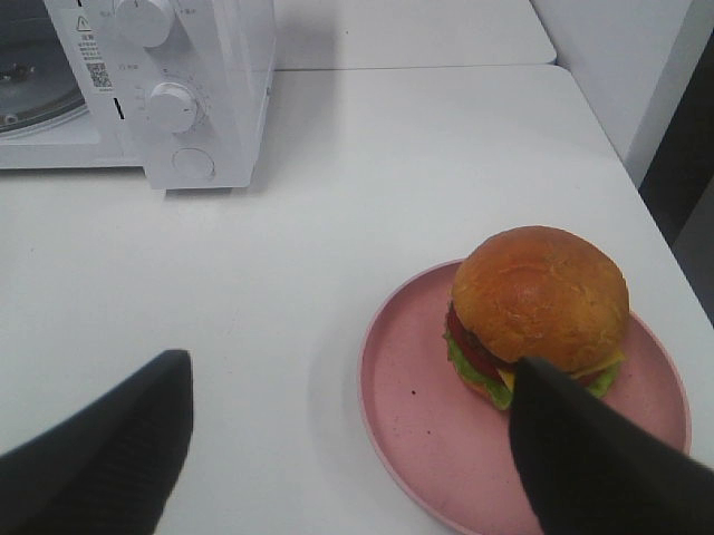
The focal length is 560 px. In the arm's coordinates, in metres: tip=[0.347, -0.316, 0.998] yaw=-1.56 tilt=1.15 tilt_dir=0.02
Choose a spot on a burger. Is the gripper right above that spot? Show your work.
Burger: pixel (538, 318)
Spot straight below the gripper: below the picture
Offset right in the picture ≈ 0.107 m
Offset up in the picture ≈ 0.135 m
Picture right, in the arm's axes = (cos(yaw), sin(yaw)) = (cos(-1.56), sin(-1.56)) = (0.011, -1.000)
Picture up, in the arm's axes = (-sin(yaw), cos(yaw)) = (1.000, 0.011)
Move = offset right · picture right + offset up · picture up = 0.107 · (0.011, -1.000) + 0.135 · (1.000, 0.011) = (0.136, -0.106) m
Target = tip + move = (0.347, -0.316) + (0.136, -0.106) = (0.483, -0.422) m
Distance to move = √(0.136² + (-0.106)²) = 0.172 m
Lined up (within 0.02 m)? 0.172 ≥ 0.02, so no
